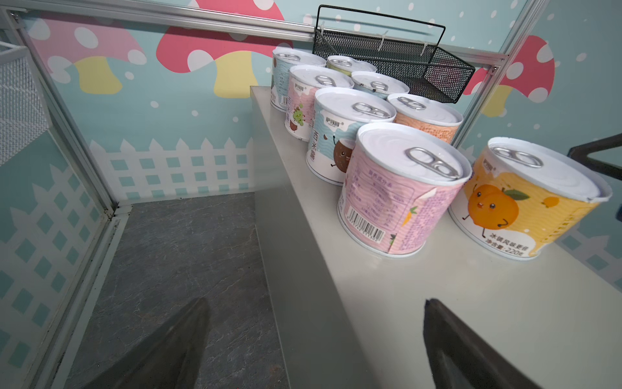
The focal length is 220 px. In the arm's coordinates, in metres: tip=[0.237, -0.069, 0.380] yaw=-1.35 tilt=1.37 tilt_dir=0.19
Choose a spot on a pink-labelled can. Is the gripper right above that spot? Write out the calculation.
Pink-labelled can: pixel (407, 174)
Going straight down, the gripper lands at: (306, 337)
Gap right in the image ≈ 0.046 m
Gap up in the image ≈ 0.053 m
Image right, in the arm's axes = (cos(yaw), sin(yaw)) = (cos(-1.35), sin(-1.35)) = (0.219, -0.976)
Image up, in the arm's axes = (-sin(yaw), cos(yaw)) = (0.976, 0.219)
Move = gap right × image right + gap up × image up = 0.046 × (0.219, -0.976) + 0.053 × (0.976, 0.219) = (0.062, -0.033) m
Goal = tip + move = (0.237, -0.069) + (0.062, -0.033) = (0.299, -0.102) m
Distance to move = √(0.062² + (-0.033)²) = 0.070 m
Lined up (within 0.02 m)? 0.070 ≥ 0.02, so no
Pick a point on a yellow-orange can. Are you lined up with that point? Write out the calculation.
Yellow-orange can: pixel (528, 193)
Going straight down, the gripper lands at: (306, 337)
Gap right in the image ≈ 0.140 m
Gap up in the image ≈ 0.067 m
Image right, in the arm's axes = (cos(yaw), sin(yaw)) = (cos(-1.35), sin(-1.35)) = (0.219, -0.976)
Image up, in the arm's axes = (-sin(yaw), cos(yaw)) = (0.976, 0.219)
Move = gap right × image right + gap up × image up = 0.140 × (0.219, -0.976) + 0.067 × (0.976, 0.219) = (0.096, -0.122) m
Goal = tip + move = (0.237, -0.069) + (0.096, -0.122) = (0.333, -0.191) m
Distance to move = √(0.096² + (-0.122)²) = 0.155 m
Lined up (within 0.02 m)? 0.155 ≥ 0.02, so no
